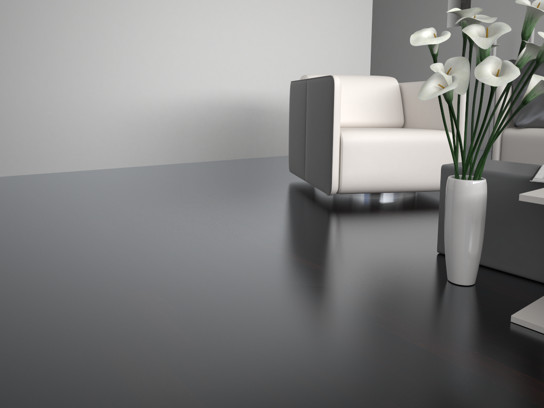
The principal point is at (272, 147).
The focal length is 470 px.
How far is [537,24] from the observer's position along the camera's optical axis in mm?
5064

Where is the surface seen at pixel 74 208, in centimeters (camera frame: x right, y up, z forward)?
(-95, -29, 225)

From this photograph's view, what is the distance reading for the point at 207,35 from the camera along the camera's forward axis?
3.93m

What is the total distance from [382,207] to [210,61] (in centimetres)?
220

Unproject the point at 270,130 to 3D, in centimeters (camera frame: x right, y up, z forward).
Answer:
(-1, 16, 442)

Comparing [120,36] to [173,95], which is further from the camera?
[173,95]

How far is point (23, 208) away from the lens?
2230 mm

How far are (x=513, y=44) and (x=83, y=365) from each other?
5.58 metres

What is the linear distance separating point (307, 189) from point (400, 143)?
26.0 inches

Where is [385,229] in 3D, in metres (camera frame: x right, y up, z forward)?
(0.47, -0.34, 1.94)

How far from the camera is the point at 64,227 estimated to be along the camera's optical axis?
1910 mm

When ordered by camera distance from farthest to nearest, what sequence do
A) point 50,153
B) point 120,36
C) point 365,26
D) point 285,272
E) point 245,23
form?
1. point 365,26
2. point 245,23
3. point 120,36
4. point 50,153
5. point 285,272

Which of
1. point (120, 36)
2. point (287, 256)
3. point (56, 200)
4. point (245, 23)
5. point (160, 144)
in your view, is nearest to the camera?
point (287, 256)

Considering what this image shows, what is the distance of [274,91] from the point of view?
441 cm

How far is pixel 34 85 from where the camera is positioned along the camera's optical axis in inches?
126

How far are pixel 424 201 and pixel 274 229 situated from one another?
39.4 inches

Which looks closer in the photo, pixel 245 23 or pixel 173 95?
pixel 173 95

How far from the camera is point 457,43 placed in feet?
19.1

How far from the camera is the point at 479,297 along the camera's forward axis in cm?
128

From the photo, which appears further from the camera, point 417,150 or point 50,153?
point 50,153

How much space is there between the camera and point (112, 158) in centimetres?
355

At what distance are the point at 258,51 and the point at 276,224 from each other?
2558mm

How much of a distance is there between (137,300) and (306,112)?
173cm
